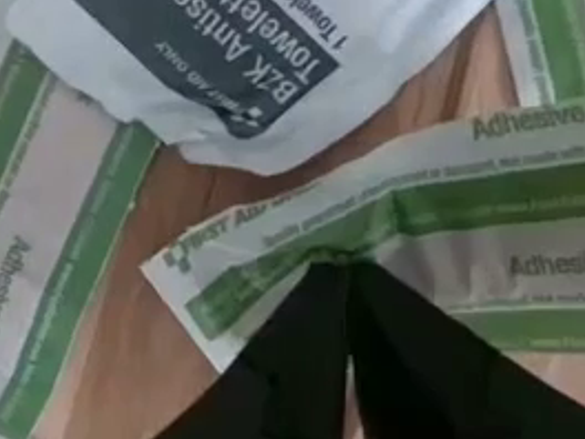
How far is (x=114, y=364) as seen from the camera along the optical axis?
9.7 centimetres

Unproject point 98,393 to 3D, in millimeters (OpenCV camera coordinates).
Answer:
(-26, 23, 99)

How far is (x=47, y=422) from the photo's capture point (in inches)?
3.91

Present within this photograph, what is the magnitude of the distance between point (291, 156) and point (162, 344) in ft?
0.101

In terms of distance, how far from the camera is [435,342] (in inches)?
3.10

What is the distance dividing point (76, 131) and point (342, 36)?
0.035 metres

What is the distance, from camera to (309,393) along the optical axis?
6.8 centimetres

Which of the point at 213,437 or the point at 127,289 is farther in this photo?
the point at 127,289

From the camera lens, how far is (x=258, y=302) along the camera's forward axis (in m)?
0.096

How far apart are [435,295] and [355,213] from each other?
15 mm

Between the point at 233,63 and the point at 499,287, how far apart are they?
0.144ft

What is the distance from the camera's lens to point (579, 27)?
86mm

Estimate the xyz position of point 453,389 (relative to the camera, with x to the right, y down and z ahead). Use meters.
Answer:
(0.015, 0.016, 0.069)

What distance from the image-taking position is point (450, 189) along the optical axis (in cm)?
9.0

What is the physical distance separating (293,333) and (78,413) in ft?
0.121

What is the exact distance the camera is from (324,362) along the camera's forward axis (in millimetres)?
75

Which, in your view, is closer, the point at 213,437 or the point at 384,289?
the point at 213,437

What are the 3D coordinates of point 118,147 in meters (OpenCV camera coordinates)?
(-0.022, -0.009, 0.090)

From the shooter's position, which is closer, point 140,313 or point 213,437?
point 213,437

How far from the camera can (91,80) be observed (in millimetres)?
87
